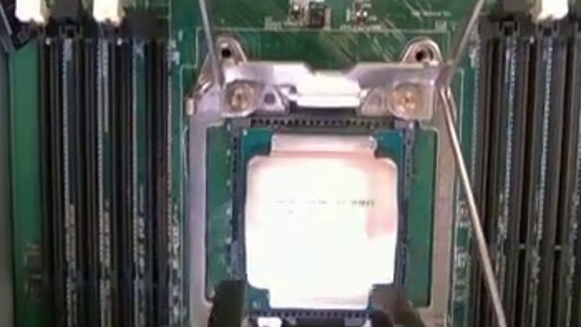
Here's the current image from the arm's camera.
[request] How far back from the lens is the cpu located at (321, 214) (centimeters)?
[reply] 18.4
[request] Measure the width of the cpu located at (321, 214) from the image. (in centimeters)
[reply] 4.3
